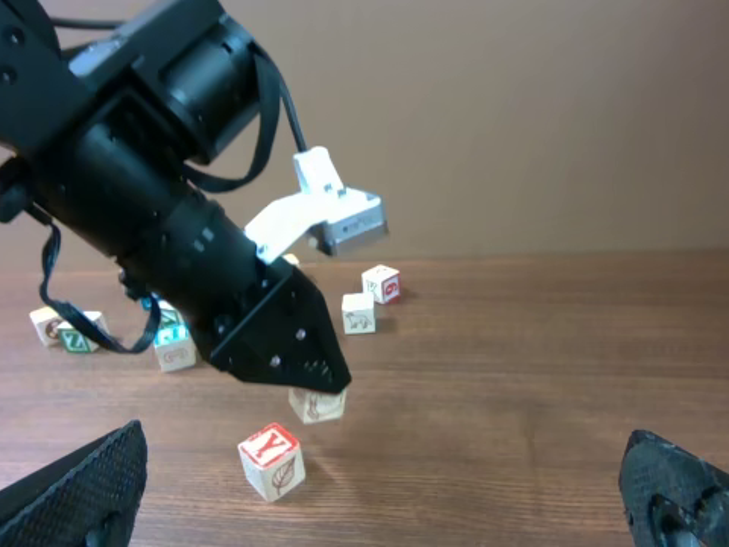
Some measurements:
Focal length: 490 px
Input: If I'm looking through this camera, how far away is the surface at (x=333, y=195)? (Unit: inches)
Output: The depth is 11.2 in.
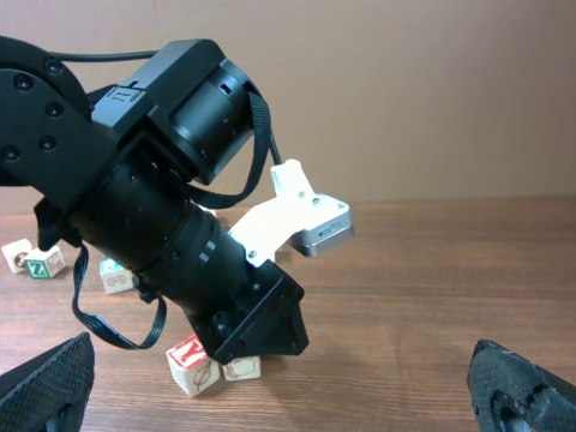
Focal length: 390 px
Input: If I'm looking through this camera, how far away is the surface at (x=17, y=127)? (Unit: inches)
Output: The depth is 5.9 in.
